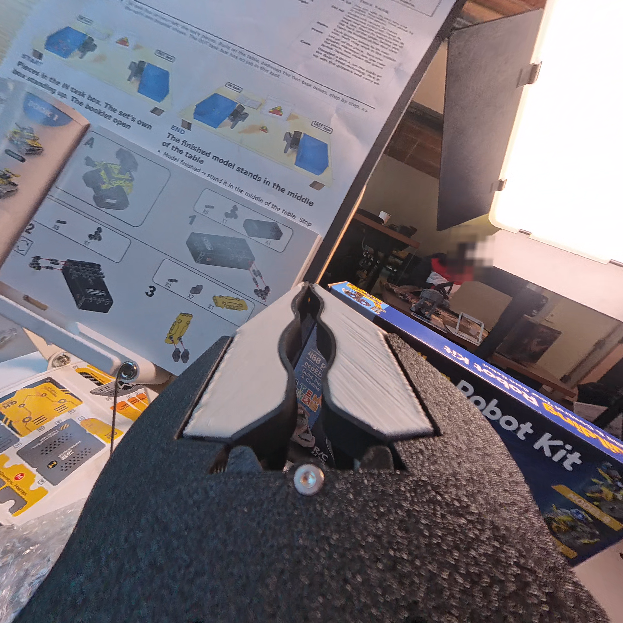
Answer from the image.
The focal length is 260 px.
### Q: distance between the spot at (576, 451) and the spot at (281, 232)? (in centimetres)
29.2

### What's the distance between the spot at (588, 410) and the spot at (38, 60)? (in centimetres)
330.1

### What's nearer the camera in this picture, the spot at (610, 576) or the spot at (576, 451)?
spot at (576, 451)

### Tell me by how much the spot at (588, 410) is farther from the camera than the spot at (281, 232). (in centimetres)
196.2

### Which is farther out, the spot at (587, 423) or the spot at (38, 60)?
spot at (587, 423)

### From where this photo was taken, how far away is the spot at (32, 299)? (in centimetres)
17.4

